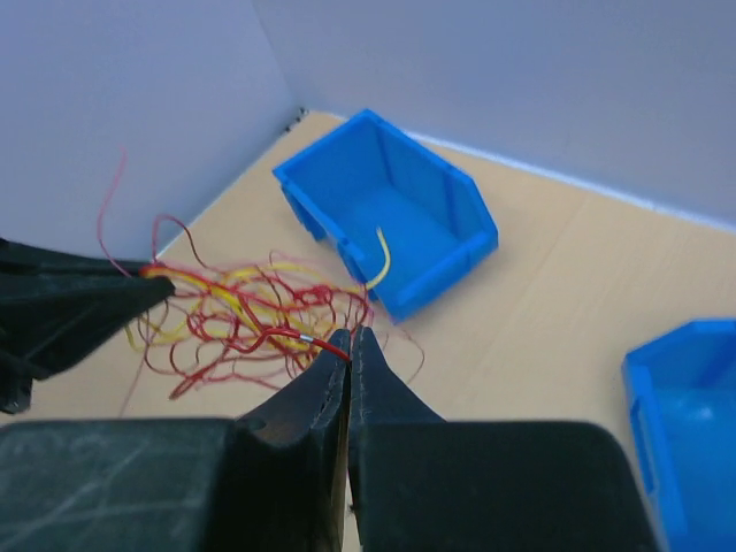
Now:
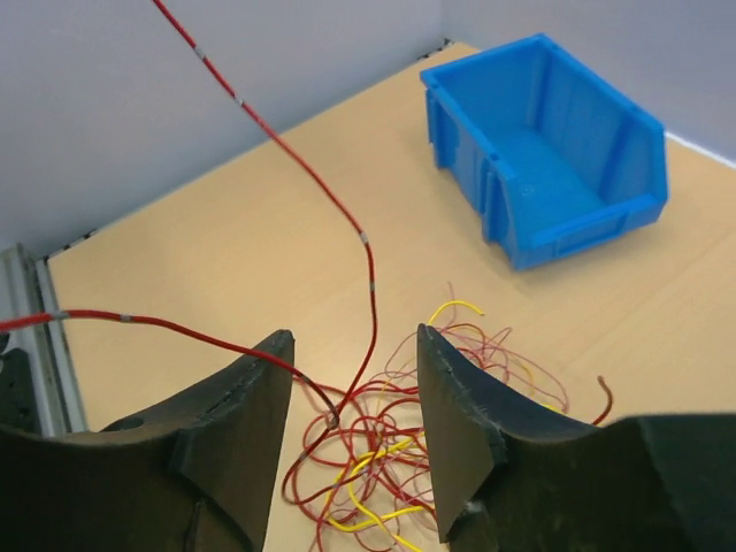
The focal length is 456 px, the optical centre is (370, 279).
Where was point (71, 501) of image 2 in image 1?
on the gripper
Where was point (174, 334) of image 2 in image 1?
hidden
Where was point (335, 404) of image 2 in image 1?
hidden
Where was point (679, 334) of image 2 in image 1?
[535, 340]
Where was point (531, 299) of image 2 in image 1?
[416, 344]
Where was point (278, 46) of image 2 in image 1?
[145, 166]
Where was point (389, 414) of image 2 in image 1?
hidden
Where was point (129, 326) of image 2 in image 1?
hidden
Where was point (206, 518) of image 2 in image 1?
on the gripper
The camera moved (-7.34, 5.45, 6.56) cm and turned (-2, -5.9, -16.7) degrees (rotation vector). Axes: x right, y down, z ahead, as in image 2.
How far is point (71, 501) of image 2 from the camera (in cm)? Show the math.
Match in image 1: it moves with the camera, so can't triangulate
Depth ≈ 4.5 cm
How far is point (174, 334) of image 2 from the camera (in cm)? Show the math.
Match in image 1: hidden, so can't triangulate
Depth ≈ 47.7 cm
